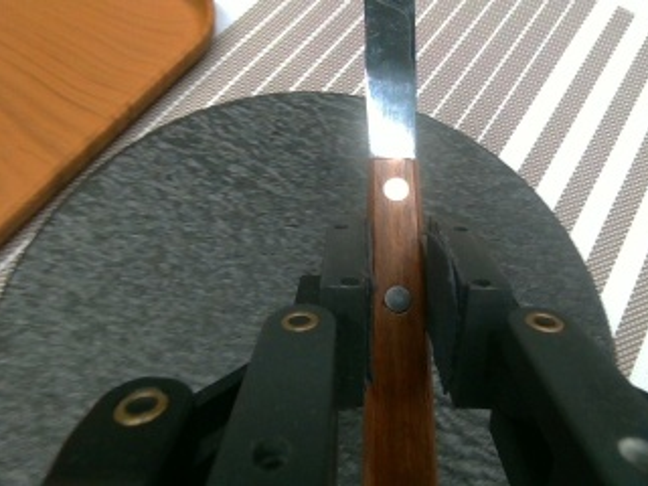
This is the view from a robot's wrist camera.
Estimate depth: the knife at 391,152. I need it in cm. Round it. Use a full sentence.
The distance between the lens and the knife at 391,152 is 12 centimetres.
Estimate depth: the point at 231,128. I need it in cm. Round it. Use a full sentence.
The distance between the lens and the point at 231,128 is 18 centimetres.
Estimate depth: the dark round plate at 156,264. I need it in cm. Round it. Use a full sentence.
The distance between the lens and the dark round plate at 156,264 is 17 centimetres.
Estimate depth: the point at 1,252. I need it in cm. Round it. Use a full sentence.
The distance between the lens and the point at 1,252 is 18 centimetres.
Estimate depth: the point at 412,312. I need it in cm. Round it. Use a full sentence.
The distance between the lens and the point at 412,312 is 9 centimetres.
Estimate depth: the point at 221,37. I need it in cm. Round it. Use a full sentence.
The distance between the lens and the point at 221,37 is 23 centimetres.
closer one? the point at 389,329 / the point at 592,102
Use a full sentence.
Between the point at 389,329 and the point at 592,102, the lens is nearest to the point at 389,329.
